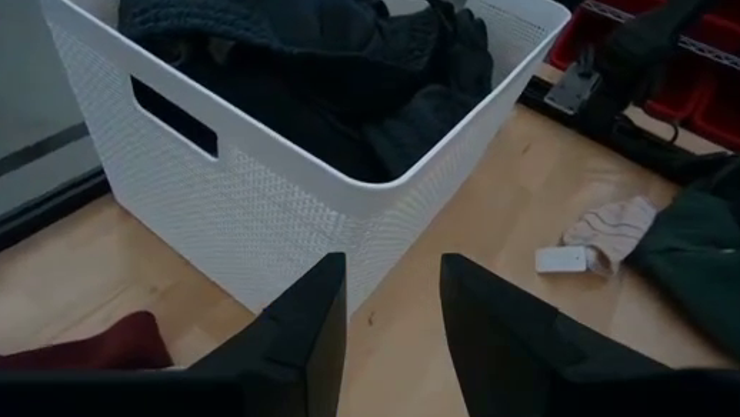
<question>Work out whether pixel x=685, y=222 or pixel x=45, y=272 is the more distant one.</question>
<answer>pixel x=685, y=222</answer>
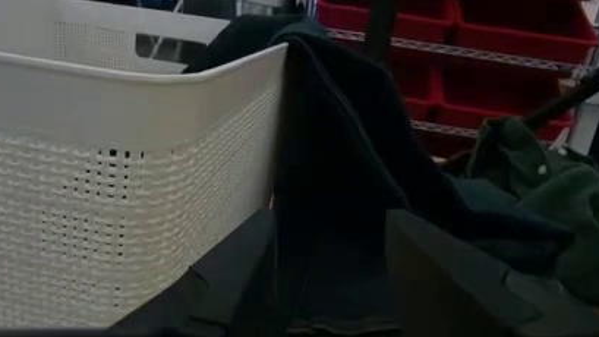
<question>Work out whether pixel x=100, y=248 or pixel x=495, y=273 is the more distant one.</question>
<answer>pixel x=100, y=248</answer>
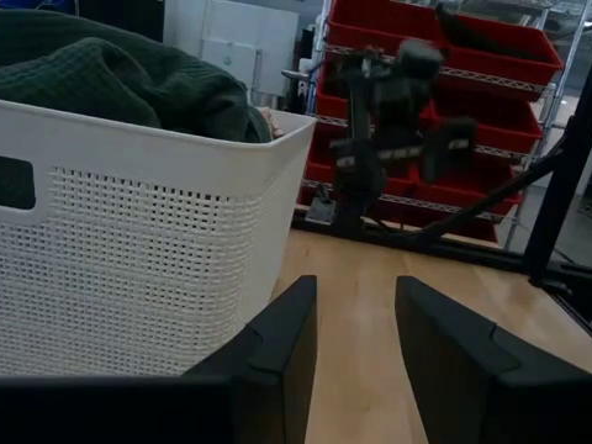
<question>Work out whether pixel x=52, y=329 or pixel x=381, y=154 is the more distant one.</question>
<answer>pixel x=381, y=154</answer>
